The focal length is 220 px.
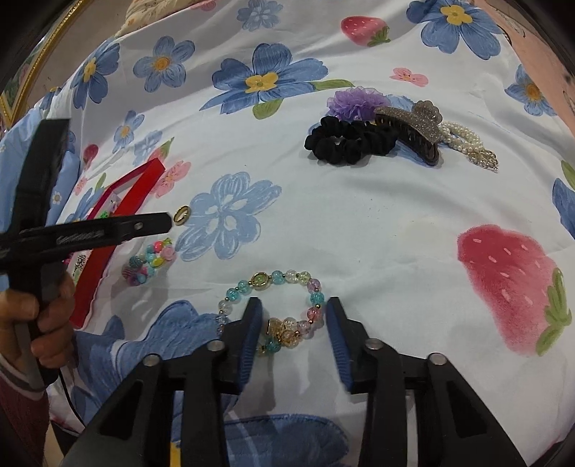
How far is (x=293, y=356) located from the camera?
0.352 ft

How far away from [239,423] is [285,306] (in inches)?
2.91

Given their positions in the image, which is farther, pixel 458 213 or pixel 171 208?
pixel 171 208

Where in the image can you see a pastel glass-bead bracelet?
(277, 309)

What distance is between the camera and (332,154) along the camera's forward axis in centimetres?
18.7

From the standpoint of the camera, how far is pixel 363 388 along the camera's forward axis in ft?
0.212

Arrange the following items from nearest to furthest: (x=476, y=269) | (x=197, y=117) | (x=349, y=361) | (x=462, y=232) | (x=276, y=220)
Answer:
(x=349, y=361), (x=476, y=269), (x=462, y=232), (x=276, y=220), (x=197, y=117)

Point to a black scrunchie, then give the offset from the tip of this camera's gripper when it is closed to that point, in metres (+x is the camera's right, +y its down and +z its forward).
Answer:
(347, 142), offset (0.047, -0.128, 0.046)

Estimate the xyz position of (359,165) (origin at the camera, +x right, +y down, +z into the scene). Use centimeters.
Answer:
(5.9, -7.2, 18.0)

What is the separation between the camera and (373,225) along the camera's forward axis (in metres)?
0.146

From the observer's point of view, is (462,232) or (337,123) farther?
(337,123)

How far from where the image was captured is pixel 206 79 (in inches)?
15.86

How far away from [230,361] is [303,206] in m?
0.130

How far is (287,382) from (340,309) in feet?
0.153

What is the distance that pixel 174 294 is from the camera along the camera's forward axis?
0.503ft

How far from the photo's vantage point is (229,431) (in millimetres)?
83

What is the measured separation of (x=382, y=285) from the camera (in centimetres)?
11.7

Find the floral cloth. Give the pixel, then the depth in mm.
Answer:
(359, 223), 150 mm

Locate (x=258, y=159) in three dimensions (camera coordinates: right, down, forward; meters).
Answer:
(-0.037, -0.097, 0.231)

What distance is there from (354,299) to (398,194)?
9.3cm
